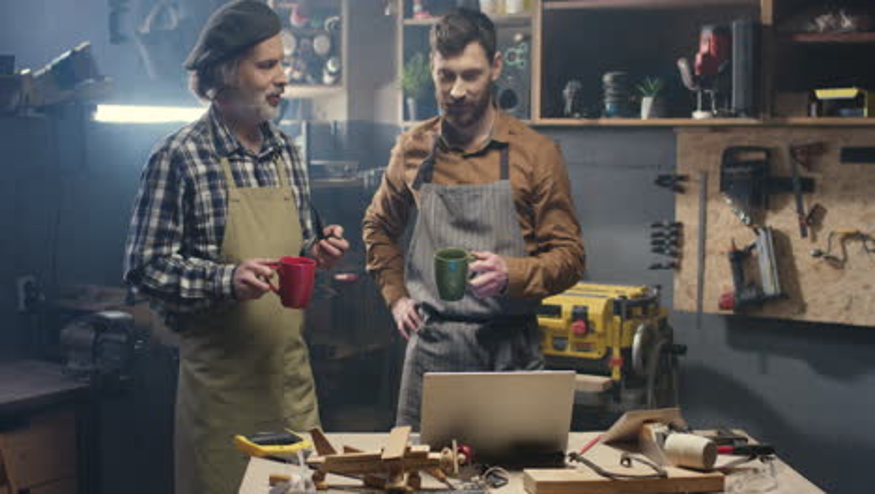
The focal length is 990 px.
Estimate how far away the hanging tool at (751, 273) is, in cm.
378.3
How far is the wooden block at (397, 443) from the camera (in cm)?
180.2
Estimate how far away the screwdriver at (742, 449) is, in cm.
200.6
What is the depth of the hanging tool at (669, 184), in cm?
395.7
